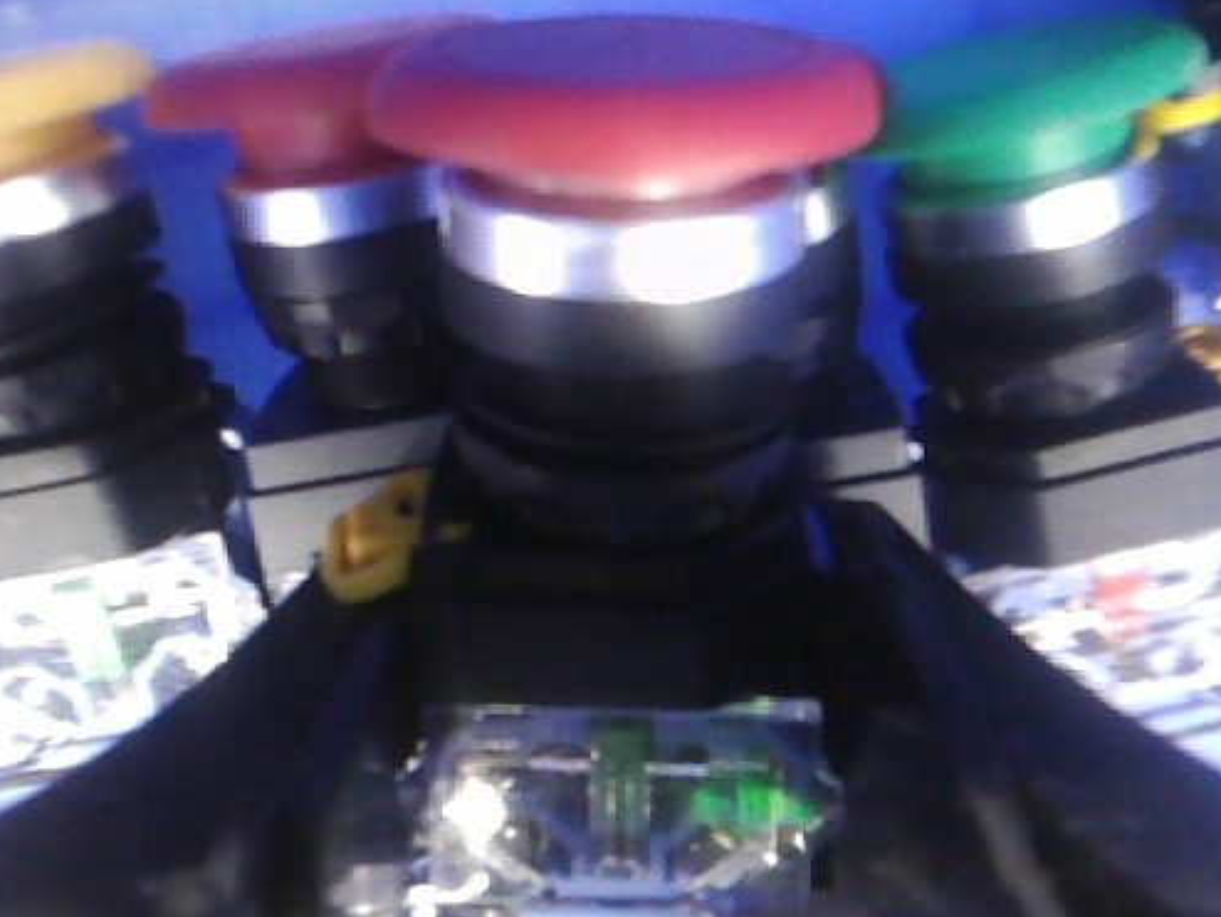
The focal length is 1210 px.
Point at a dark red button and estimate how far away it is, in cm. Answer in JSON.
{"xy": [619, 107], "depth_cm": 8.7}
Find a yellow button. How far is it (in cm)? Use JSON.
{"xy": [8, 117], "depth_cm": 11.3}
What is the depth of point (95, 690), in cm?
13.2
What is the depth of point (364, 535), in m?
0.107
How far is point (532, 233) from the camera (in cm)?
9.2
